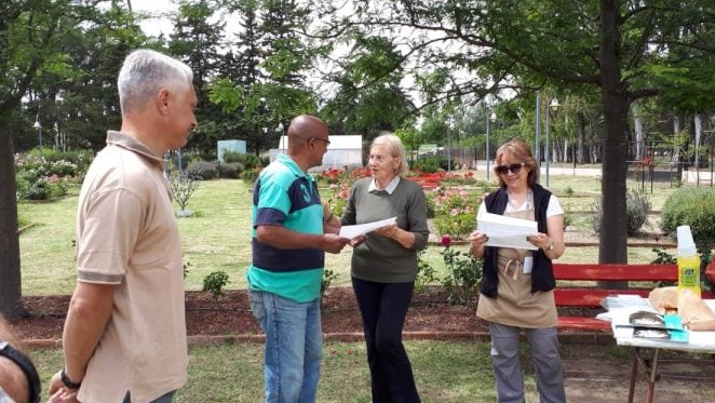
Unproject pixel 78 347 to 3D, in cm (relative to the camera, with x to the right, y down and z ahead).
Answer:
(-82, 43, 203)

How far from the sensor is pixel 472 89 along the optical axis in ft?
23.0

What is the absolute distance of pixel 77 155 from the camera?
4301cm

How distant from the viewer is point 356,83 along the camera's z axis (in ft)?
21.2

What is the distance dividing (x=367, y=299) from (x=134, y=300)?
2124mm

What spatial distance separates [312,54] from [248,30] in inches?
46.7

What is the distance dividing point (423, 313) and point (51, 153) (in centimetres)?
3938

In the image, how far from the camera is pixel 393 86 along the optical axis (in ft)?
21.6

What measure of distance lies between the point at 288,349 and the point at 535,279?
5.17ft

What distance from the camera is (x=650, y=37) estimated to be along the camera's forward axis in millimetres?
6781

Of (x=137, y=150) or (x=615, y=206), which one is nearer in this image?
(x=137, y=150)

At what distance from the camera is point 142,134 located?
216 centimetres

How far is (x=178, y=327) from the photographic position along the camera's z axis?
86.1 inches

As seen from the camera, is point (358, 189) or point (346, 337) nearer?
point (358, 189)

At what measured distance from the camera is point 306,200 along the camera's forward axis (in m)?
3.54

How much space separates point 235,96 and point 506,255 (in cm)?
289

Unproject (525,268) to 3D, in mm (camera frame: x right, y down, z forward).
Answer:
(1025, 409, 4135)

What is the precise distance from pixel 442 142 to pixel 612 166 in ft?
188

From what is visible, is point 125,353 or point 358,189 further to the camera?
point 358,189

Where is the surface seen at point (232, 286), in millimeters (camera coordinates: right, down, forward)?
(-1582, 1084, 8716)

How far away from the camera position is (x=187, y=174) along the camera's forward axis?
27156 millimetres

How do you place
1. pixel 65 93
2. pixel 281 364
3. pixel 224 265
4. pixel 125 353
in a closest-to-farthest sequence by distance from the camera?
pixel 125 353 → pixel 281 364 → pixel 224 265 → pixel 65 93

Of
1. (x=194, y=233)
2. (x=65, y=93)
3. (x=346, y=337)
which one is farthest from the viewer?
(x=65, y=93)
